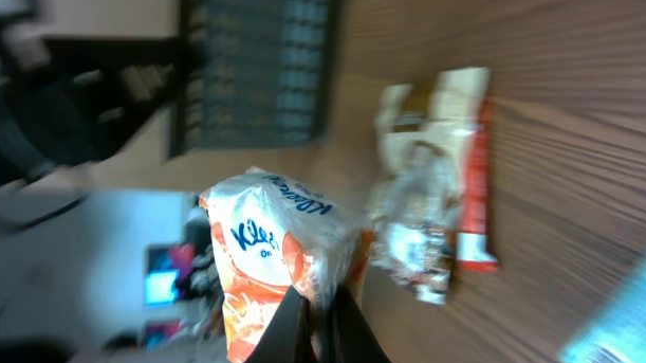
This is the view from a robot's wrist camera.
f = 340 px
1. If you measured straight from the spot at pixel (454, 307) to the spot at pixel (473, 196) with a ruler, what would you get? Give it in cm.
About 11.3 cm
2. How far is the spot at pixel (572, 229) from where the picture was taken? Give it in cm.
About 23.3 cm
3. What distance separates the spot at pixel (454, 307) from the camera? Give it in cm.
About 33.1 cm
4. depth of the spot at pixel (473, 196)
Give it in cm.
About 30.1 cm
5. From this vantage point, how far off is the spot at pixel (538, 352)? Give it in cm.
About 25.0 cm
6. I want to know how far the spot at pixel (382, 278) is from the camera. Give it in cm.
About 44.9 cm
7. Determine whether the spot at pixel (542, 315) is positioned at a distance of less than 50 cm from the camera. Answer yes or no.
Yes
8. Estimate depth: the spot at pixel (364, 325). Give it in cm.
About 7.0 cm
